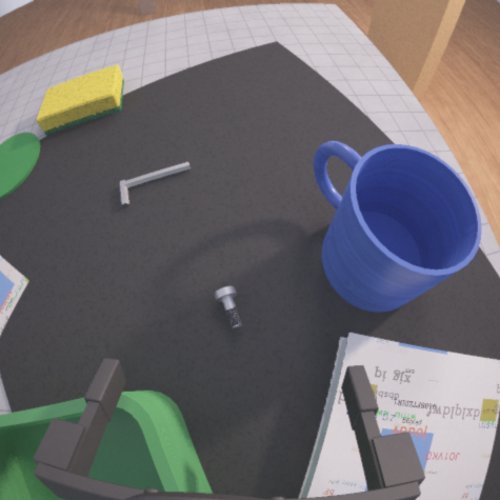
depth reading for the hex key	26 cm.
fingertips → the mug	19 cm.
required lateral move for the sponge	Left.
the point at x=404, y=294 lateral position vs fingertips	Right by 10 cm.
the bin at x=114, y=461 left/right from fingers	Left by 9 cm.
alignment offset from the gripper axis to the hex key	Left by 8 cm / up by 6 cm.
